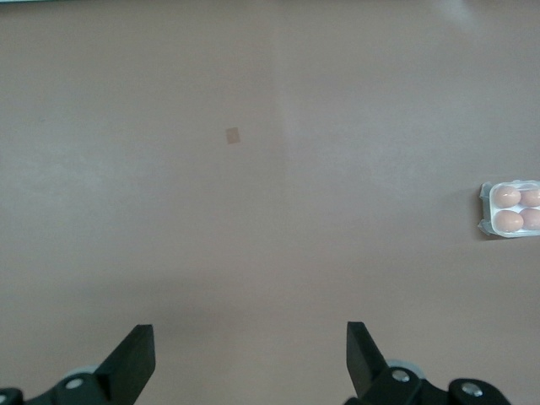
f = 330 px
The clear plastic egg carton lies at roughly 60.4 cm from the camera.
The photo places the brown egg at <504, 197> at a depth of 59.1 cm.
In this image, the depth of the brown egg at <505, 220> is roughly 59.3 cm.
